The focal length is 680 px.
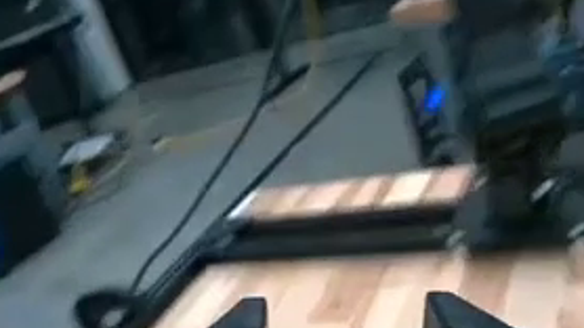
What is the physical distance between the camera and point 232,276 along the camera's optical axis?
76.4 centimetres

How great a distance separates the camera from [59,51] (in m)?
4.643

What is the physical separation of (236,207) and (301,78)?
4.061 m

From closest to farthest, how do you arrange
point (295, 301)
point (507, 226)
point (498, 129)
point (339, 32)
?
1. point (498, 129)
2. point (507, 226)
3. point (295, 301)
4. point (339, 32)

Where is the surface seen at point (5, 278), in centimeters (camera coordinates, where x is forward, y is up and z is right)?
(335.0, -57.5, -144.0)

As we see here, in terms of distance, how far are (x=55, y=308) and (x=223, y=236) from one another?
2258 mm

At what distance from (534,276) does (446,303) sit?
51.7 centimetres

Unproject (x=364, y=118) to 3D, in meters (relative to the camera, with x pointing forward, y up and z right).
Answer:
(3.596, 0.232, 0.376)

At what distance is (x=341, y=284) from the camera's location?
668 mm

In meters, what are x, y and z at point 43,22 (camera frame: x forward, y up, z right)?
(4.441, 0.916, -1.619)

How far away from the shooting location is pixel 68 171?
13.975 ft

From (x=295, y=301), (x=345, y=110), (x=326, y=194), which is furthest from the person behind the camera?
(x=345, y=110)

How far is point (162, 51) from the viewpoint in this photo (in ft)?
18.228

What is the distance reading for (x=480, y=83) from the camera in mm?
564

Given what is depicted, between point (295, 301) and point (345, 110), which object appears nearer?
point (295, 301)

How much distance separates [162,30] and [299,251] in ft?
16.376

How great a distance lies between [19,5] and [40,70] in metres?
0.463

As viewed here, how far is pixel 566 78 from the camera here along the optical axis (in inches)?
22.03

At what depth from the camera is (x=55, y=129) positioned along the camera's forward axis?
4884mm

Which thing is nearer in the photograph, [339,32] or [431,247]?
[431,247]

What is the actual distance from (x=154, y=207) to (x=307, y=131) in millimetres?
913

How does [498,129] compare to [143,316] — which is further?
[143,316]

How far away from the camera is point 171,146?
464.3 cm
